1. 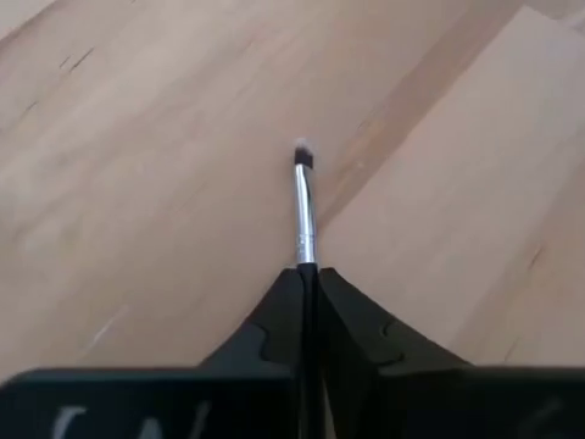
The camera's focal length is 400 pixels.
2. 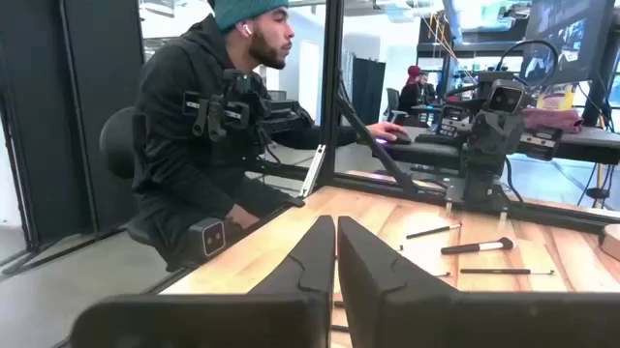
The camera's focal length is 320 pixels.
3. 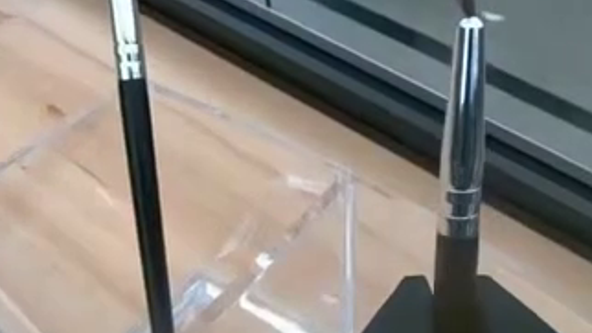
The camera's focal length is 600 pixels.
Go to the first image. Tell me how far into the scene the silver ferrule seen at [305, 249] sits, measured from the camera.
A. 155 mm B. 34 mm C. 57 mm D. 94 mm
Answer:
D
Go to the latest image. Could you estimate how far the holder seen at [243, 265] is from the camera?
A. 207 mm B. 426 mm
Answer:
A
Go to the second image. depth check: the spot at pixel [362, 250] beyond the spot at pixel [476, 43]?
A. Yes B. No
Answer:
B
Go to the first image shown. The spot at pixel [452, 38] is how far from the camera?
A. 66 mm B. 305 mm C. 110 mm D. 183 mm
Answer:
C
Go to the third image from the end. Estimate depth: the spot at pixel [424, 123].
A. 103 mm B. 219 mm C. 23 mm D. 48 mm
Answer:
A
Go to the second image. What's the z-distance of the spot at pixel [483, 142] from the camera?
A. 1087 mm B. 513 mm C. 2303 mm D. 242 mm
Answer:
B
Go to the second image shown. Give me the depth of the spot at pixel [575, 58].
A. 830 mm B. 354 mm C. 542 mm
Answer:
A
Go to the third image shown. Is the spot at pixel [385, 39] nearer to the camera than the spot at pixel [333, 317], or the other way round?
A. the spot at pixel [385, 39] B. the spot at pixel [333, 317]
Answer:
B
